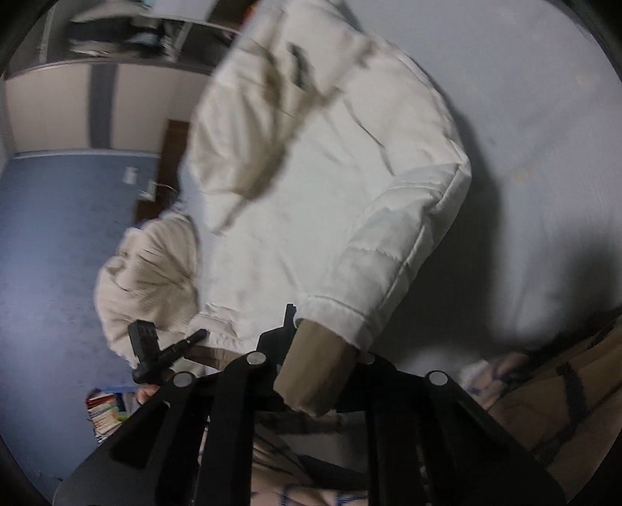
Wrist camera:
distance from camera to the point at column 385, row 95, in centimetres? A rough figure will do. 17 cm
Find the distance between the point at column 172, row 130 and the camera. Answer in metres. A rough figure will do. 1.08 m
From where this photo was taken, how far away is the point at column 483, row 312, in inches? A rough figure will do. 5 in
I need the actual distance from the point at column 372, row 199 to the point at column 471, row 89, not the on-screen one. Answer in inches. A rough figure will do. 6 in
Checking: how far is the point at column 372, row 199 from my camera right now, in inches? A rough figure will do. 8 in
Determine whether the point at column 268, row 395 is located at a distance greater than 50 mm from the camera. Yes
